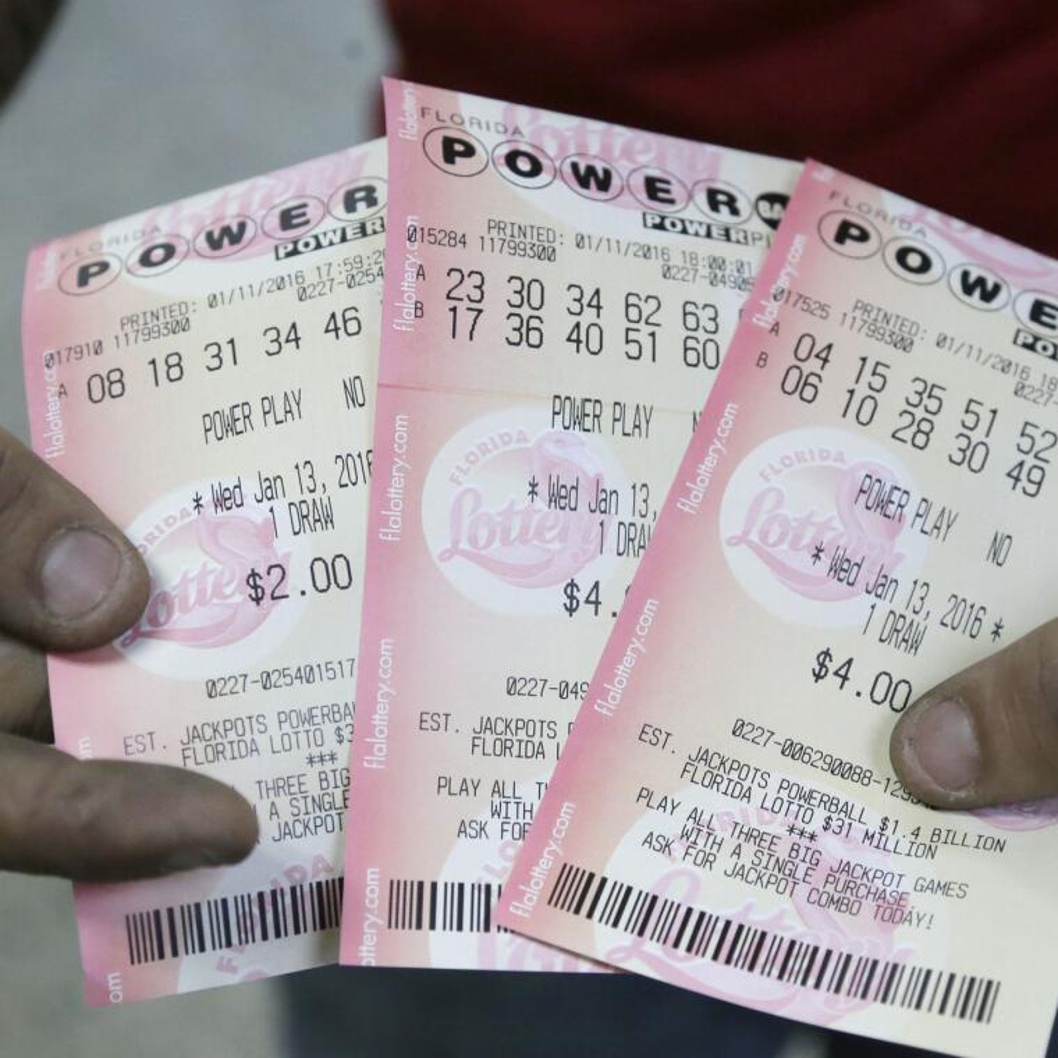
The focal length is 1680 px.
**Question:** Give the depth of the pink and white paper at (851, 604) relative to the camera.
**Answer:** 28.8 cm.

**Question:** depth from camera for the pink lottery ticket at (515, 476)
**Answer:** 28.9 cm.

**Question:** In this picture, how far from the camera is the surface at (912, 817)?
**Answer:** 28.0 cm.

**Question:** How far is the pink lottery ticket at (515, 476) located from the surface at (912, 817)?
**Answer:** 8.8 cm.

**Question:** How far apart are the surface at (322, 714) and the pink and white paper at (851, 604) in real space, point to point?
**Answer:** 9.2 cm.

